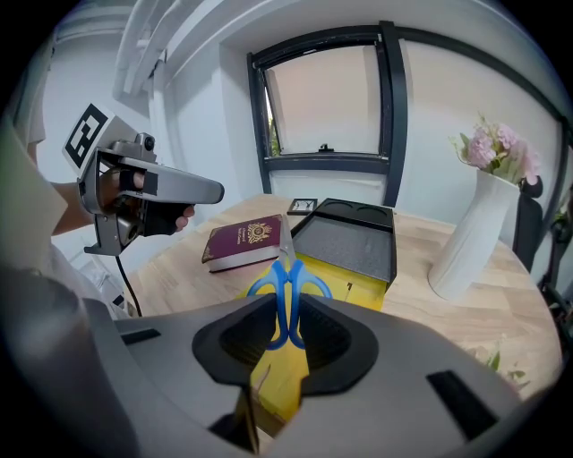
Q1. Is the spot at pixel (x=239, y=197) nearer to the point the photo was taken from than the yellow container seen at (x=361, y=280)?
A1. Nope.

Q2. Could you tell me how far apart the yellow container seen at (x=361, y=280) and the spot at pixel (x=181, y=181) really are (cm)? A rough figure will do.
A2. About 29 cm.

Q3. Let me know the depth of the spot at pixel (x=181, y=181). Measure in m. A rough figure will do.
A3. About 0.10 m.

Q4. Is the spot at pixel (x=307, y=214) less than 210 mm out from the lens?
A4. Nope.

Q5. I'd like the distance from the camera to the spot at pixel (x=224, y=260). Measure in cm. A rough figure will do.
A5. About 28 cm.

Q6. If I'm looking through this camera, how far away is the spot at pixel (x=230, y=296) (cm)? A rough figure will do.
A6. About 24 cm.

